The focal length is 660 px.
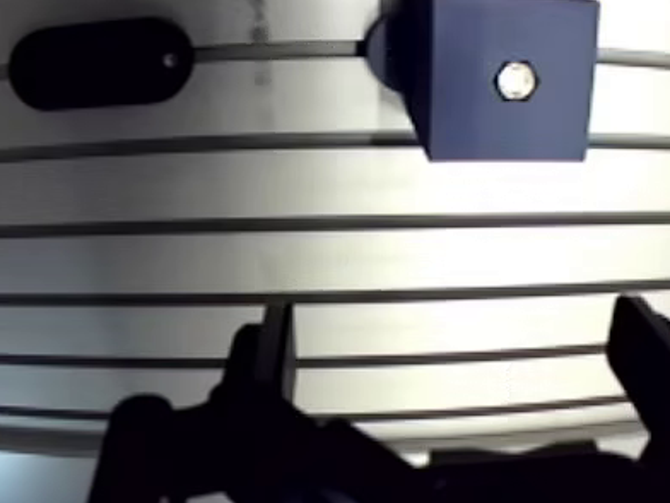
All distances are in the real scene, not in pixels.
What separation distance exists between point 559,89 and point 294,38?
0.14 m

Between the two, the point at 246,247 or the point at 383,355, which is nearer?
the point at 246,247

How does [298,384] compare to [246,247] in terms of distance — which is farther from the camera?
[298,384]

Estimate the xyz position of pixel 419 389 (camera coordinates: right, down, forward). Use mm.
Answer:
(57, 93, 435)

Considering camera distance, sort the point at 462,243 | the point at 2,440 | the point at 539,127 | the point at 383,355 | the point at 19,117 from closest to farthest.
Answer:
1. the point at 539,127
2. the point at 19,117
3. the point at 462,243
4. the point at 383,355
5. the point at 2,440

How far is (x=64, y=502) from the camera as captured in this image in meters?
0.47

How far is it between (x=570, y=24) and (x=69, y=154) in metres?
0.27

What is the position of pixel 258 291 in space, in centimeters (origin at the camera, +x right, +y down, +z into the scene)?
(-4.6, 2.4, 39.4)

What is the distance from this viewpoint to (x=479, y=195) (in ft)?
1.21

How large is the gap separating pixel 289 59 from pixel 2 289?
0.24 meters

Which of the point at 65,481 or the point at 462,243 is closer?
the point at 462,243

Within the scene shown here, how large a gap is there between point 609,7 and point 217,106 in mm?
219

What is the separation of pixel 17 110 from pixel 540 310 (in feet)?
1.12

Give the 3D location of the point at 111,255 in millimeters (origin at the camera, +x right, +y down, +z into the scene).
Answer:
(-135, 3, 381)

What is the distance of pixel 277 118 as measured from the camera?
343mm

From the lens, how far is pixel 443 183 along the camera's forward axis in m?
0.36

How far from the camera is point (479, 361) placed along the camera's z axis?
0.43 metres

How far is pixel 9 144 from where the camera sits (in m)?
0.34

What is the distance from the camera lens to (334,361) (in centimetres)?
42.7

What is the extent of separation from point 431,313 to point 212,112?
181mm

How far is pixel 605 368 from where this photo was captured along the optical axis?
1.420 feet

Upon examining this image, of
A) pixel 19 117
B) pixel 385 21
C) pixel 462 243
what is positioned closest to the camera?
pixel 385 21

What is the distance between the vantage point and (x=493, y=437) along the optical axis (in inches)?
18.04
